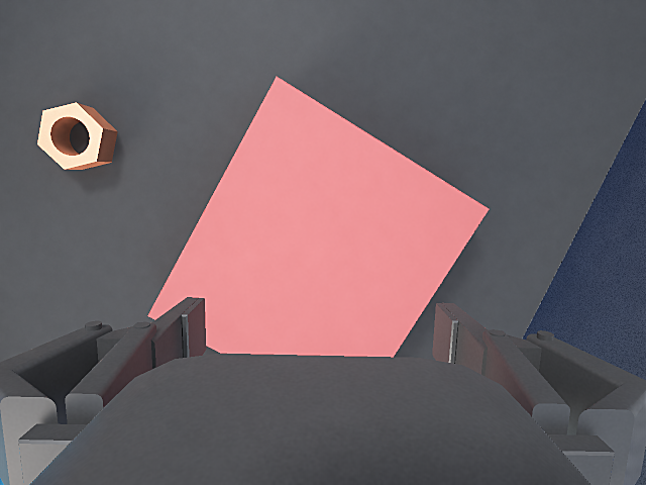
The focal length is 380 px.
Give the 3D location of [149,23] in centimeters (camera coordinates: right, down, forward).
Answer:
(-11.8, -14.9, 25.8)

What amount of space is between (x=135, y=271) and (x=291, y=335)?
13.2 centimetres

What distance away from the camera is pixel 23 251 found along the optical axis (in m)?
0.281

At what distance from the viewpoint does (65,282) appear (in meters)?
0.287

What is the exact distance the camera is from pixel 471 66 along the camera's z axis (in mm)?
273

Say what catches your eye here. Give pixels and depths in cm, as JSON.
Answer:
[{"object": "nut", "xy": [60, 136], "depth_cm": 25.8}, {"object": "box", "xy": [318, 238], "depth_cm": 24.5}]

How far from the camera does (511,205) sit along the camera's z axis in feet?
0.961

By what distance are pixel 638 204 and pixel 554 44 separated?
1.711ft

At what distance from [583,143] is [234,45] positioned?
268 mm

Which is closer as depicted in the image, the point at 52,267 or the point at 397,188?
the point at 397,188

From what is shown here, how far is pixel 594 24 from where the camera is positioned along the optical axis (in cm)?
27.2

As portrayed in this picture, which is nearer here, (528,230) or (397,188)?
(397,188)

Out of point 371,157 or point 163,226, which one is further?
point 163,226

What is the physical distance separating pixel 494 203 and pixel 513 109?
0.229 feet

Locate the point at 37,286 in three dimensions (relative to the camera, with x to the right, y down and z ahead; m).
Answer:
(-0.216, 0.033, 0.286)

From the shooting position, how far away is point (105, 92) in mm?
265

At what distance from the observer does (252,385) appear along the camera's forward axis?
0.192 ft

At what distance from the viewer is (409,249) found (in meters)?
0.250
